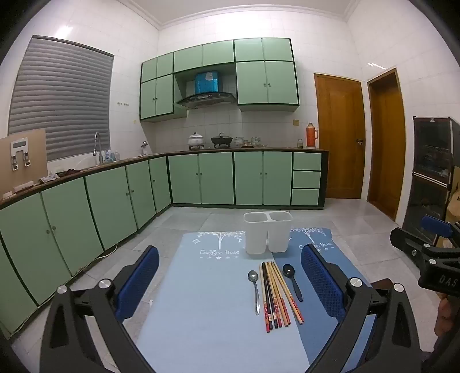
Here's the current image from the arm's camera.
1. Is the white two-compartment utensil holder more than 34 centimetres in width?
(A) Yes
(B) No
(B) No
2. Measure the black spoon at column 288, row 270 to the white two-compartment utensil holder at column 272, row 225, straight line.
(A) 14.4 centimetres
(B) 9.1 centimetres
(A) 14.4 centimetres
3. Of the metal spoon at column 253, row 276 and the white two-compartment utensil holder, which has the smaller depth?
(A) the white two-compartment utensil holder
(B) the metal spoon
(B) the metal spoon
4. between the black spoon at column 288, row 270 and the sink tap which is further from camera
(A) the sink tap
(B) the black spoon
(A) the sink tap
